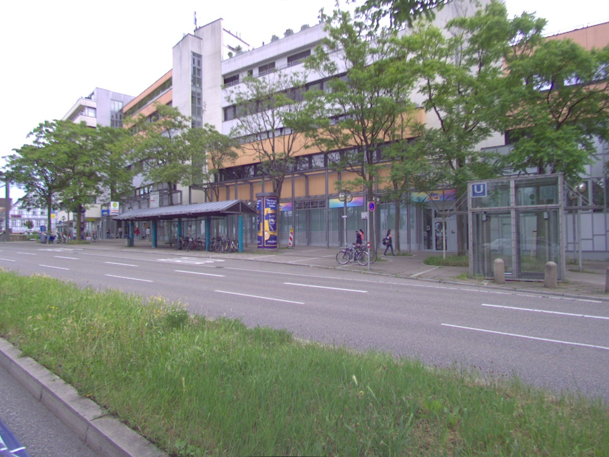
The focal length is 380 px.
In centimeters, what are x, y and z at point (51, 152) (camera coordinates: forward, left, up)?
(3533, 2426, 703)

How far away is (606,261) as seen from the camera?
22847 millimetres

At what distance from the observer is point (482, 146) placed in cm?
2955

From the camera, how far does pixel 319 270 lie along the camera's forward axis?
58.6 feet

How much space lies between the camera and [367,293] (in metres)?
10.8

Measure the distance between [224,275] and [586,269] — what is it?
1527 cm

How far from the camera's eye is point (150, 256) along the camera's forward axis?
1064 inches

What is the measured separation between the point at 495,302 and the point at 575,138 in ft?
26.6

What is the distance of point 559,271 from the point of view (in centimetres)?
1191

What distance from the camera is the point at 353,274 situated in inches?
648

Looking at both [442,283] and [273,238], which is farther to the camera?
[273,238]

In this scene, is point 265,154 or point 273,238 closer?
point 273,238

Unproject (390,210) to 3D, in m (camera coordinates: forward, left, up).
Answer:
(30.98, -6.90, 1.39)

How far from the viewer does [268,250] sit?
86.3ft

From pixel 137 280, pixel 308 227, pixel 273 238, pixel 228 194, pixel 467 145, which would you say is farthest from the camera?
pixel 228 194

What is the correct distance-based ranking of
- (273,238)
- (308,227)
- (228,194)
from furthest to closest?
1. (228,194)
2. (308,227)
3. (273,238)

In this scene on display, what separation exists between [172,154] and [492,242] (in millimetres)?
28470

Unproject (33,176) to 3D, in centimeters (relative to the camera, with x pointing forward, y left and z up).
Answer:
(3770, 2777, 522)

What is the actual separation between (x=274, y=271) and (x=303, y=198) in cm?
1828

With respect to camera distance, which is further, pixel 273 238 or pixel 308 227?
pixel 308 227

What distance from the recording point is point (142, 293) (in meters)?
9.60

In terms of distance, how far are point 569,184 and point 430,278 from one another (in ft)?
20.4

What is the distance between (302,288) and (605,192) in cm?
2121
